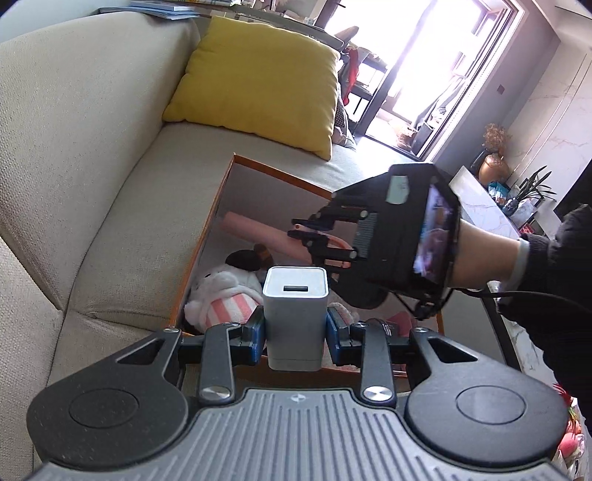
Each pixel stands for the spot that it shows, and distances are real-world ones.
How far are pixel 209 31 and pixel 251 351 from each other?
0.906 meters

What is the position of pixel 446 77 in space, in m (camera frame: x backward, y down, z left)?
(-2.555, -2.109, -1.860)

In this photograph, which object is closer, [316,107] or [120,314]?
[120,314]

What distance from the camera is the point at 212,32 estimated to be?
0.617 m

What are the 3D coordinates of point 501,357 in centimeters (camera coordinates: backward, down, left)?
(-60.1, 32.4, -60.9)

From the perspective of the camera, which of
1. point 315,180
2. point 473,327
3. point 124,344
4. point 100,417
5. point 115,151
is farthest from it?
point 473,327

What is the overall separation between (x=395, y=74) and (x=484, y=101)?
1.009 m

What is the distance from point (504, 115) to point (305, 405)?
3.313 meters

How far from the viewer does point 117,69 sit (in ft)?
1.073

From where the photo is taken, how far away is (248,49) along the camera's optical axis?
2.056 feet

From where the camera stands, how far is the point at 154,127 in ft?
1.763

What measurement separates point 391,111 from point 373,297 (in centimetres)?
343.3

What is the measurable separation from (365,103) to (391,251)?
244.5 centimetres

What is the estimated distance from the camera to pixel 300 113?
66.3cm

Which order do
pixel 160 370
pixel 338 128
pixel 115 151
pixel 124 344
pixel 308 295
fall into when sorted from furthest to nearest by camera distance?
1. pixel 338 128
2. pixel 115 151
3. pixel 124 344
4. pixel 308 295
5. pixel 160 370

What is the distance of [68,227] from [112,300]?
118mm

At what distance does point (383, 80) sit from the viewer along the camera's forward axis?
79.41 inches

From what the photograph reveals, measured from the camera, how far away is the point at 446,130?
7.866 feet

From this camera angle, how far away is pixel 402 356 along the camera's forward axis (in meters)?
0.093

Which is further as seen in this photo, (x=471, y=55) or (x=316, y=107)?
(x=471, y=55)

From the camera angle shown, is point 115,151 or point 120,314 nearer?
point 120,314

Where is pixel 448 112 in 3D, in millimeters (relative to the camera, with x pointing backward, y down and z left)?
(-2343, -1445, -1624)

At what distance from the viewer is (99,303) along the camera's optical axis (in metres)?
0.274
